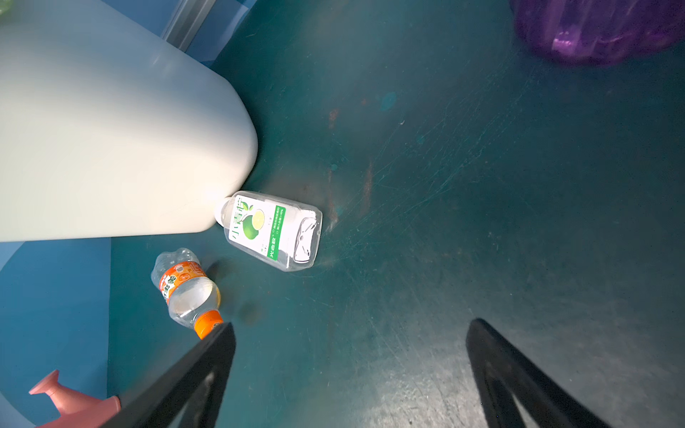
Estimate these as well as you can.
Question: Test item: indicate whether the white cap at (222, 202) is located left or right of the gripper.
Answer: My answer: left.

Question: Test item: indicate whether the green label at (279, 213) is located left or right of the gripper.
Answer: My answer: left.

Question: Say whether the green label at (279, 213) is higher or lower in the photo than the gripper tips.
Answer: The green label at (279, 213) is higher in the photo.

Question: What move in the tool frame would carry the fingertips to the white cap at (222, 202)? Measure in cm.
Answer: Using the gripper's own axes, the move from the fingertips to the white cap at (222, 202) is 16.6 cm to the left, 6.8 cm down and 23.4 cm forward.

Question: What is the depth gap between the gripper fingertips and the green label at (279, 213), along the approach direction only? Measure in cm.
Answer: 15.6 cm more.

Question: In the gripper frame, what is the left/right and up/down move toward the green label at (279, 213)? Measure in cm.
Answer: You'd move 6.5 cm to the left and 3.8 cm down.

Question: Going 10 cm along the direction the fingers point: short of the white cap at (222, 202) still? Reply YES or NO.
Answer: YES.

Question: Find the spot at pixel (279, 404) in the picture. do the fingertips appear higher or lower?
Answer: In the picture, the fingertips appear higher than the spot at pixel (279, 404).

